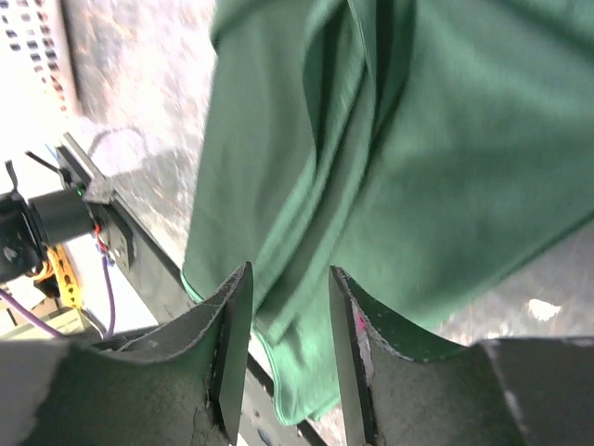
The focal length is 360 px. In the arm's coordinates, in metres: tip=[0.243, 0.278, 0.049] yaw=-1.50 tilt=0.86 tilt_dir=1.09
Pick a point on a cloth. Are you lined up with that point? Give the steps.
Cloth: at (401, 143)
Going straight down, the gripper lands at: (347, 241)
Offset right in the picture ≈ 0.024 m
Offset up in the picture ≈ 0.050 m
Picture right, in the arm's axes = (cos(yaw), sin(yaw)) = (cos(-1.50), sin(-1.50)) = (0.071, -0.997)
Picture up, in the arm's axes = (-sin(yaw), cos(yaw)) = (0.997, 0.071)
Move = offset right · picture right + offset up · picture up = 0.024 · (0.071, -0.997) + 0.050 · (0.997, 0.071) = (0.052, -0.020) m
Target = tip + move = (0.243, 0.278) + (0.052, -0.020) = (0.295, 0.258) m
Length of the move = √(0.052² + (-0.020)²) = 0.056 m
Lined up (within 0.02 m)? 0.056 ≥ 0.02, so no
